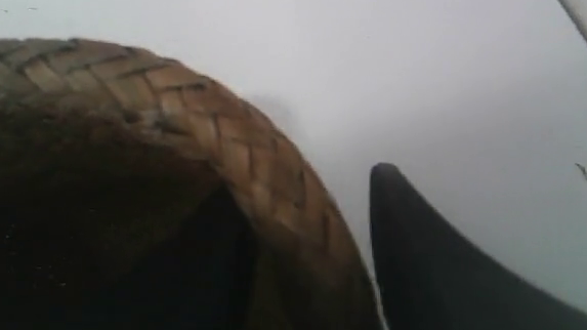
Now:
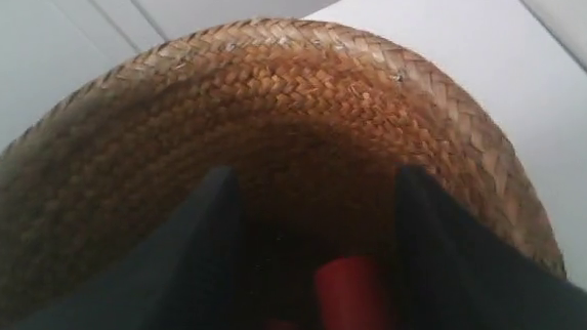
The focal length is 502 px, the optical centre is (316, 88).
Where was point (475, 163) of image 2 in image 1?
moved
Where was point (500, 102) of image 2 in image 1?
[421, 21]
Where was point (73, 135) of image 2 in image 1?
out of view
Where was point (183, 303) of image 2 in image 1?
on the gripper
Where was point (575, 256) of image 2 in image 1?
[483, 188]
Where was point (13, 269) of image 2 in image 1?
out of view
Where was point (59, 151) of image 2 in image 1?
out of view
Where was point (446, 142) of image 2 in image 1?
moved
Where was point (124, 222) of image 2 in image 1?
out of view
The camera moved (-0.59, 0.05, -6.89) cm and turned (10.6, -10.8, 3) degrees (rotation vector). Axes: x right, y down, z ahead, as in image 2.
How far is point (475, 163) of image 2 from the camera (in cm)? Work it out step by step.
Same point in image 1: it moved, so can't triangulate
Estimated depth ≈ 17.7 cm
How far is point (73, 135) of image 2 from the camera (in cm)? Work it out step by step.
Same point in image 1: out of view, so can't triangulate
Estimated depth ≈ 25.5 cm
